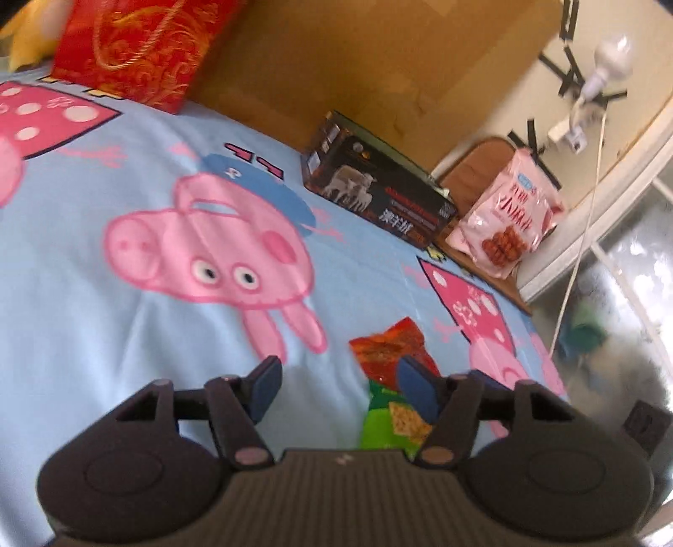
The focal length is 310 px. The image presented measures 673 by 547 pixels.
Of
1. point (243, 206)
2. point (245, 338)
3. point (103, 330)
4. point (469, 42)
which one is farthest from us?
point (469, 42)

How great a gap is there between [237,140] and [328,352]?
278 millimetres

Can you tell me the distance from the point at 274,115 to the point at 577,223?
0.74 m

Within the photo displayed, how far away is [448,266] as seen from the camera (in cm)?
46.4

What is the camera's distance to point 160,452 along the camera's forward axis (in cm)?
5.4

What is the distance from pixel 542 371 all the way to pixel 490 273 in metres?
0.23

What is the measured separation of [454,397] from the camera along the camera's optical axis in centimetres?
8.4

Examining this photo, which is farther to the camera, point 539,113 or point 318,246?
point 539,113

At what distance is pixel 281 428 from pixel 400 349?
0.11m

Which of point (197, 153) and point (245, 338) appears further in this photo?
point (197, 153)

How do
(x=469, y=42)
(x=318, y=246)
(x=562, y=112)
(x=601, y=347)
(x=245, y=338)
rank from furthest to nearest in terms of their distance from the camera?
(x=601, y=347) → (x=562, y=112) → (x=469, y=42) → (x=318, y=246) → (x=245, y=338)

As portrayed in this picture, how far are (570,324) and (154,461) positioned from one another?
0.85 metres

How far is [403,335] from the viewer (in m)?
0.24

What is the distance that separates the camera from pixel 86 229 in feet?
0.45

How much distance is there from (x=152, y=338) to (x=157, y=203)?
108 mm

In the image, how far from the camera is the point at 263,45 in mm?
329

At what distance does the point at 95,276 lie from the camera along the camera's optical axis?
129 millimetres

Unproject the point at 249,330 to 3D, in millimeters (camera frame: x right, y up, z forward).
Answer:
(-55, -24, 176)

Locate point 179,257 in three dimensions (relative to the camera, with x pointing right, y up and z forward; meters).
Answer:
(-0.102, 0.020, 0.176)

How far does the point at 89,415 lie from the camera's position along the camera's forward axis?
0.09 m

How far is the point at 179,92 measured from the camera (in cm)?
27.2

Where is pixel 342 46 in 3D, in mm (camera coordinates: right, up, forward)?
(-3, 345, 349)

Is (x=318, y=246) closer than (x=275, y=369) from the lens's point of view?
No
